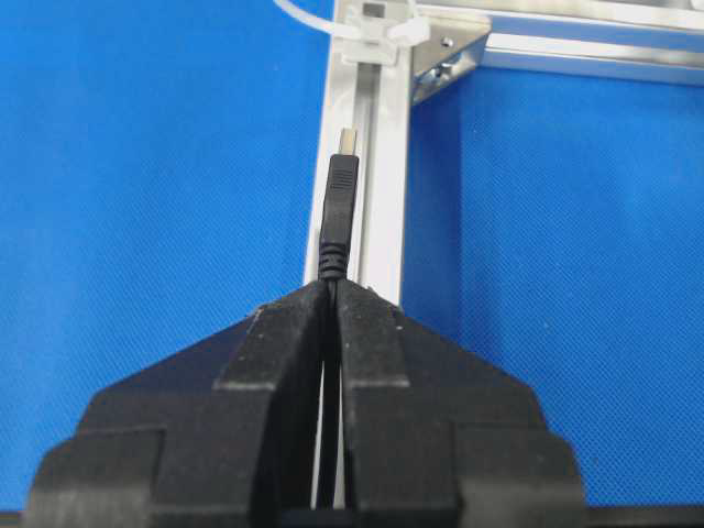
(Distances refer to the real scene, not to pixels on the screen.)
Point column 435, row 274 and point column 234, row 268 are 0.07 m apart.
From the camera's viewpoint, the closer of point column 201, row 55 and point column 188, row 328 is point column 188, row 328.
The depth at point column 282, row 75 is 0.28 m.
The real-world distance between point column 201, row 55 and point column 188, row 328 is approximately 0.12 m.
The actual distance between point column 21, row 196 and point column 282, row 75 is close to 0.11 m.
